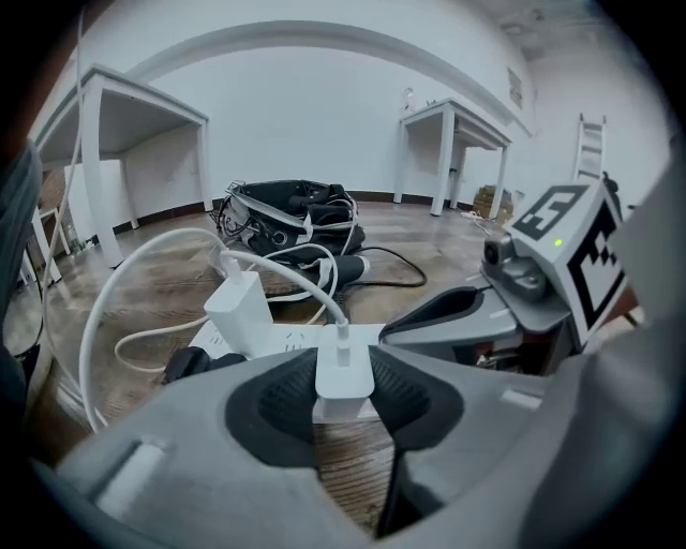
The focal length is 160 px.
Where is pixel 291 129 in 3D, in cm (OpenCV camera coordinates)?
(-38.6, -106.5, 96.3)

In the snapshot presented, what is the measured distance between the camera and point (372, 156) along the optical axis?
3.905 feet

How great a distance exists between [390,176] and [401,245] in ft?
3.839

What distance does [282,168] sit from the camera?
1.105 metres

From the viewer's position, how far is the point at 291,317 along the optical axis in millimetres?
212

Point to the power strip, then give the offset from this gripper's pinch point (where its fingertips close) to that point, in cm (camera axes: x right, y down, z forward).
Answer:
[282,339], offset (-6.8, 1.6, 4.1)

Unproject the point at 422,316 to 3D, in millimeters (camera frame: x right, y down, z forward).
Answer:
(73, 42, 136)

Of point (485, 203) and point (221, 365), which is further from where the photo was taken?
point (485, 203)

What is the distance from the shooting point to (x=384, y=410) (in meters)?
0.072

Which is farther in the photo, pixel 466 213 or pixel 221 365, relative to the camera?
pixel 466 213

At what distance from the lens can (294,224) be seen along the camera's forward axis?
30.3 centimetres

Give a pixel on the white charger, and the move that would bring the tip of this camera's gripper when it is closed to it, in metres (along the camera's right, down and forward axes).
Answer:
[344, 365], offset (-0.007, 0.000, -0.026)

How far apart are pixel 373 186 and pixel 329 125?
0.616m

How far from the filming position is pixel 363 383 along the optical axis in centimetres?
7.6

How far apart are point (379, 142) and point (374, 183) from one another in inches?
14.37

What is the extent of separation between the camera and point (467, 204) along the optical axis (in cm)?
160.9

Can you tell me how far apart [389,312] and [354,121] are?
1474 mm

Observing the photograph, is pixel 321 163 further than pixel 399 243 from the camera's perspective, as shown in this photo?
Yes

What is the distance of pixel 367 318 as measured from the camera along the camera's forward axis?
21.5 centimetres
